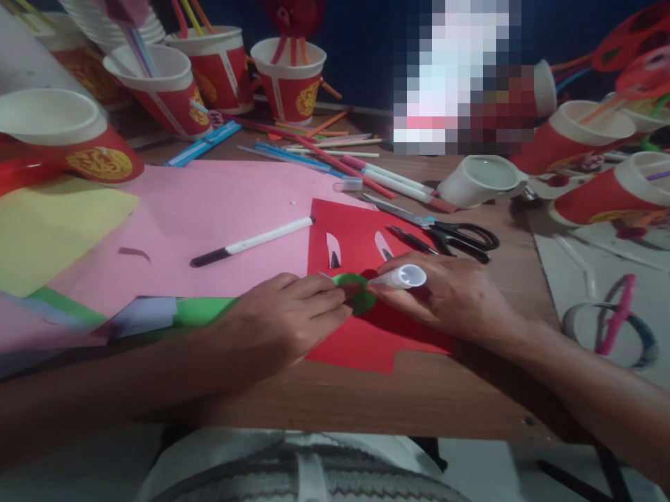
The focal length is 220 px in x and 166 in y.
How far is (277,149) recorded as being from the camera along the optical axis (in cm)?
27.5

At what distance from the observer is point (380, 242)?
0.241m

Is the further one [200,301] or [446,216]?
[446,216]

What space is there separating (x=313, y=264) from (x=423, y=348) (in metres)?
0.143

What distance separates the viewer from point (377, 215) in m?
0.256

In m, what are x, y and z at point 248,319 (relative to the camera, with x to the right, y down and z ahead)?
(-0.059, 0.061, 0.146)

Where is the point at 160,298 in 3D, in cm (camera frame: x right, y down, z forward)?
(-15.4, 5.6, 18.6)

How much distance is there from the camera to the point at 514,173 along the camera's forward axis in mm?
242

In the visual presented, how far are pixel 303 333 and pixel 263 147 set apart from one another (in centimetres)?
28.9

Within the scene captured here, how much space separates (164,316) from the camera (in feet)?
0.590

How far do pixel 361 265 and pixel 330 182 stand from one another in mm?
141

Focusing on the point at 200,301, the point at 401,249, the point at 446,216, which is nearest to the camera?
the point at 200,301

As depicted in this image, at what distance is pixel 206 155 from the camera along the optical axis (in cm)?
26.2

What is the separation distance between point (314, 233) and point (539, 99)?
1.028ft

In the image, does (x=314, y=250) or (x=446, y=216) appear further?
(x=446, y=216)

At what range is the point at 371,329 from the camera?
0.205 m

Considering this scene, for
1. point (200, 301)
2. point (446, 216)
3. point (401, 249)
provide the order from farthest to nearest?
1. point (446, 216)
2. point (401, 249)
3. point (200, 301)

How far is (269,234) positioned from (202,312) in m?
0.112

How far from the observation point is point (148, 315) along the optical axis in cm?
17.8

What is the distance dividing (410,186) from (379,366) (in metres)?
0.256

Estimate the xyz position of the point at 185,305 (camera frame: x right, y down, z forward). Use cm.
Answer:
(-13.5, 6.5, 19.1)

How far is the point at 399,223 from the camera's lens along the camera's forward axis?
10.02 inches
